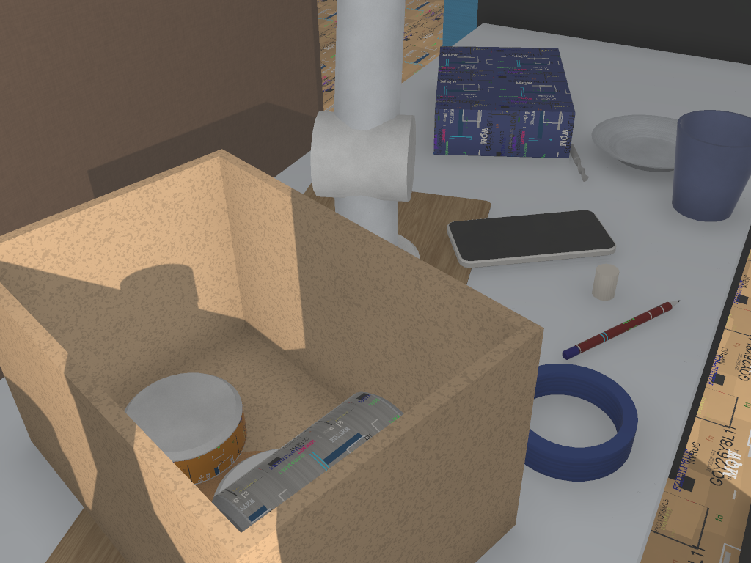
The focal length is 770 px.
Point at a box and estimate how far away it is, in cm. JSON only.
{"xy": [502, 102], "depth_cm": 92.1}
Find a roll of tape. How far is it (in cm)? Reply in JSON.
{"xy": [590, 457], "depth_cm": 53.0}
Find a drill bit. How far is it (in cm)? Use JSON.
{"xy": [578, 163], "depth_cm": 91.0}
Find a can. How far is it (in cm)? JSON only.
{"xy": [193, 422], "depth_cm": 53.6}
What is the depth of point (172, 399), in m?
0.555
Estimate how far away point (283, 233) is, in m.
0.558
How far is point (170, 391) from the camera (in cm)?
56.1
